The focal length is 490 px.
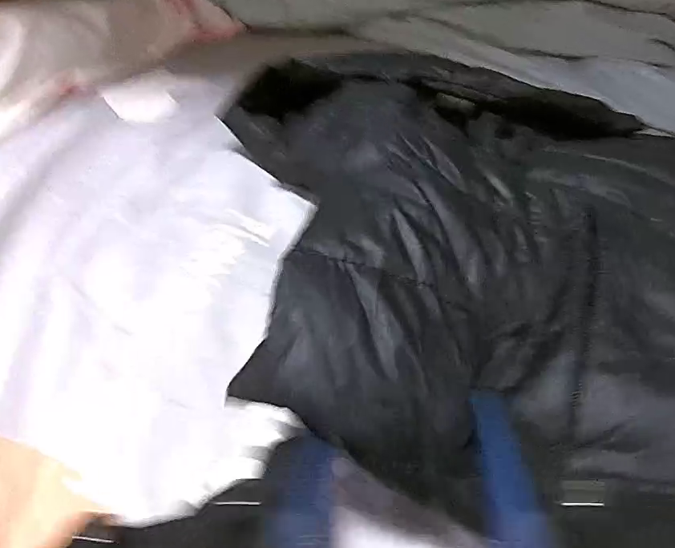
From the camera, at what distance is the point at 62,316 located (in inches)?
7.51

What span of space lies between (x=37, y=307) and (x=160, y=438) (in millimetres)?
96

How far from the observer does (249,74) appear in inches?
19.16

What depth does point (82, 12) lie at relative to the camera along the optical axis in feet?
1.444

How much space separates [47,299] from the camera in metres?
0.198

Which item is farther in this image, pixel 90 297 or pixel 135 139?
pixel 135 139

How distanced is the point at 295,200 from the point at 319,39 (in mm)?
464

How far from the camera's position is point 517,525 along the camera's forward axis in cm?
7.2

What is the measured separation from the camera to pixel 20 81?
36.5 cm

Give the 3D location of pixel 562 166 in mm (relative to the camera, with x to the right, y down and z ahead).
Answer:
(136, -67, 274)

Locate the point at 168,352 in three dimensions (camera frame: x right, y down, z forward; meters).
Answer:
(-0.066, 0.030, 0.181)

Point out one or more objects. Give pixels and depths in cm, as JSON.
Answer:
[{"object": "white bedsheet", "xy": [30, 299], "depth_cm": 19.6}]

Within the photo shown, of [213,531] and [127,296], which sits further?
[127,296]

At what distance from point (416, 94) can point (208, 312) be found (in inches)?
7.33

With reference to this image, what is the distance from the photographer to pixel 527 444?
0.093 m

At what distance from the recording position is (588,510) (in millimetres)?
71

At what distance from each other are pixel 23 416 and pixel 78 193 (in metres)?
0.161

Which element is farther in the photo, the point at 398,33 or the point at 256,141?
the point at 398,33
